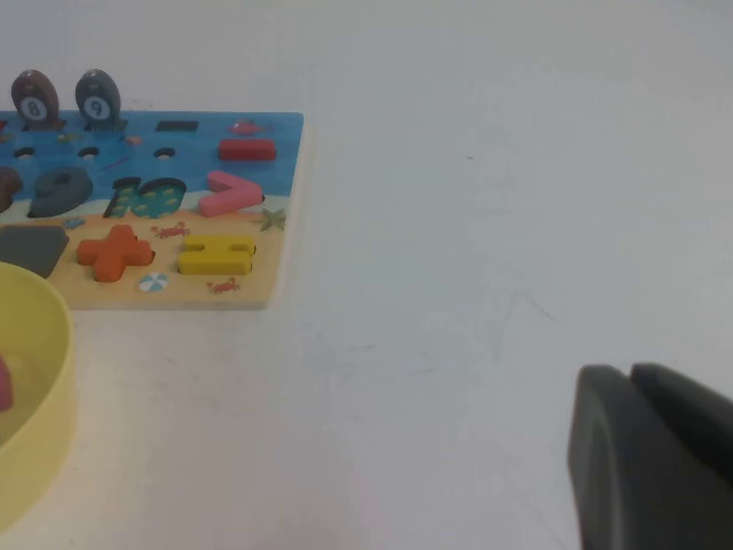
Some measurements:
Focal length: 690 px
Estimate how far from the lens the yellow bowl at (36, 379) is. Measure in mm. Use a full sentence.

Relative to the camera, the yellow bowl at (36, 379) sits at a depth of 279 millimetres.

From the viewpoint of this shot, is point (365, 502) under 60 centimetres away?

Yep

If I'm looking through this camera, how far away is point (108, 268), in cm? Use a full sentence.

The distance between the lens and point (108, 268) is 32.5 centimetres.

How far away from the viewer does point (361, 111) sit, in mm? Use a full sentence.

Point (361, 111) has a depth from the camera of 452 millimetres.

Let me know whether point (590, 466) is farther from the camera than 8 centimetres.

Yep

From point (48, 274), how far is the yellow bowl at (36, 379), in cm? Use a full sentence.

The vector from point (48, 274) to the yellow bowl at (36, 379) has a length of 6.9 centimetres.

